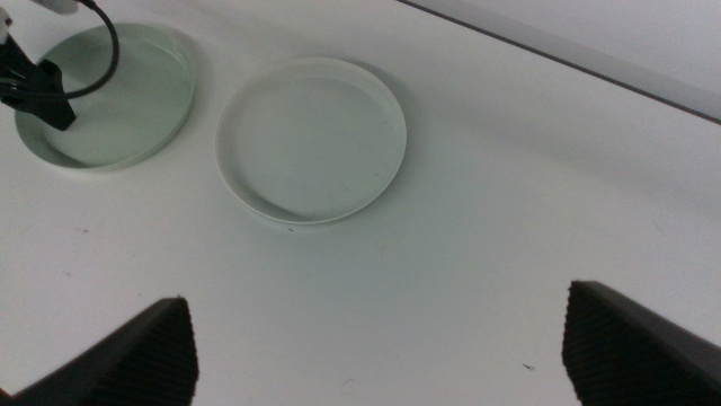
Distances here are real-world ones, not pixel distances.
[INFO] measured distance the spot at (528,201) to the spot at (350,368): 22.3cm
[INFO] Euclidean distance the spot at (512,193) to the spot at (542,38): 22.3cm
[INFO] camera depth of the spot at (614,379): 9.8cm
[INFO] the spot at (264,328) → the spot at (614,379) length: 36.5cm
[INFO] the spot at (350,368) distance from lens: 41.6cm
